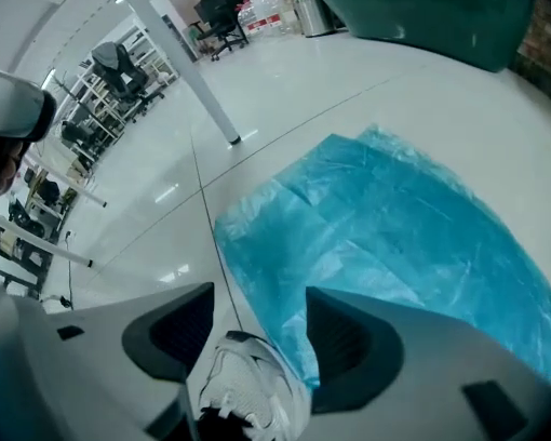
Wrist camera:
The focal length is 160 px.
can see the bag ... 1
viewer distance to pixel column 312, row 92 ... 37.5 cm
